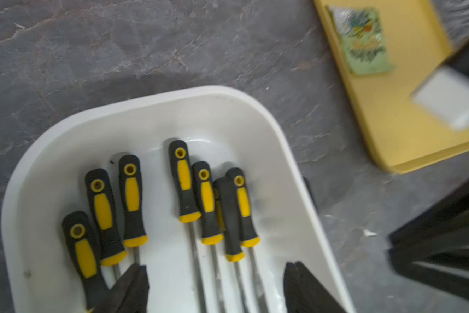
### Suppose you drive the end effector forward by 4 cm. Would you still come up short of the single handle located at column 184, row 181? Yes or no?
Yes

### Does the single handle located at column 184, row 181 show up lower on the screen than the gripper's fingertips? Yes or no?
No

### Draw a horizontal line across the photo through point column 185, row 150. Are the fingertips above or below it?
Below

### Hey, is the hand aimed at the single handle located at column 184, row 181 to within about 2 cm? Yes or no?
No

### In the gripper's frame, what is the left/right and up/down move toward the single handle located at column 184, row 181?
Left by 2.4 cm / down by 2.5 cm

